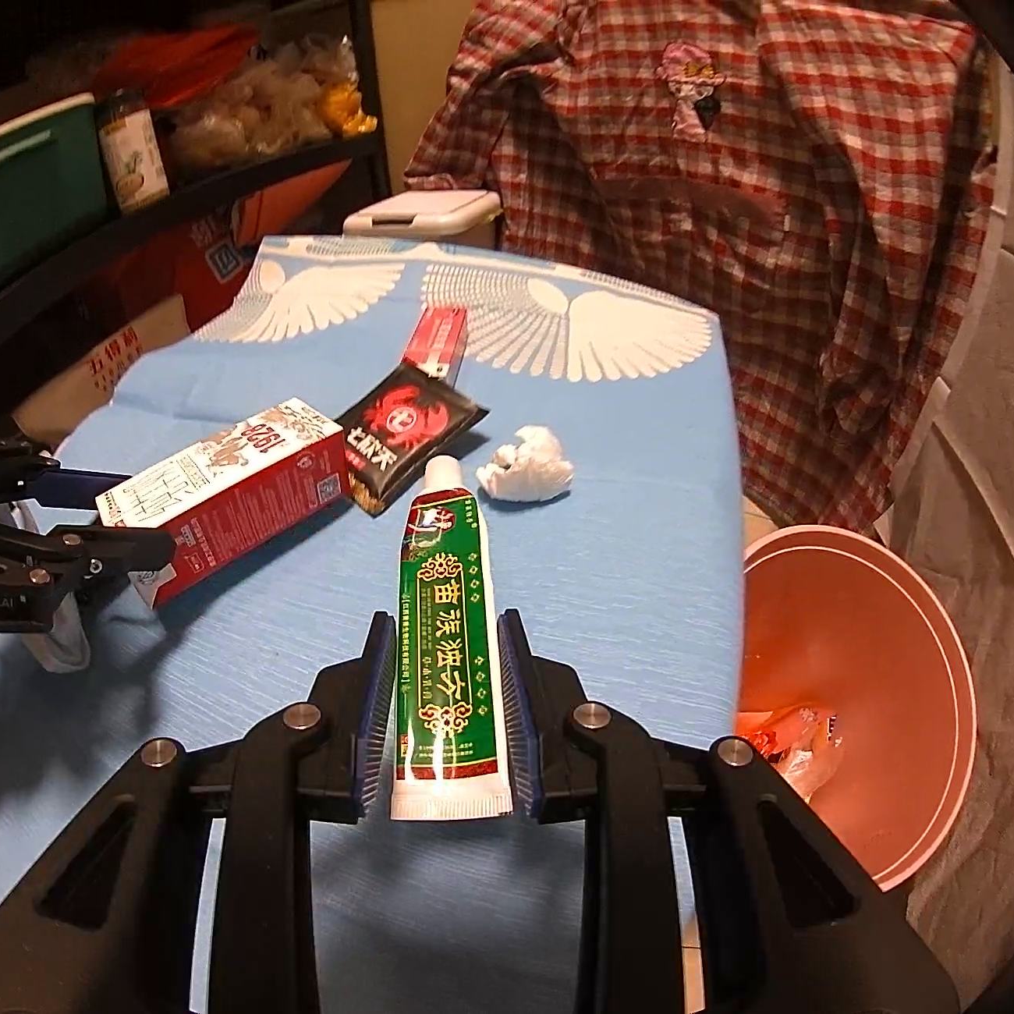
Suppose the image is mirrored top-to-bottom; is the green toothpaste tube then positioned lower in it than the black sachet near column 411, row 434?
No
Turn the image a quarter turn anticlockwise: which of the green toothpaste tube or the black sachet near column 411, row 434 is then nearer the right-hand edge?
The green toothpaste tube
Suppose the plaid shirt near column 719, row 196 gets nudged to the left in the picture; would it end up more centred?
Yes
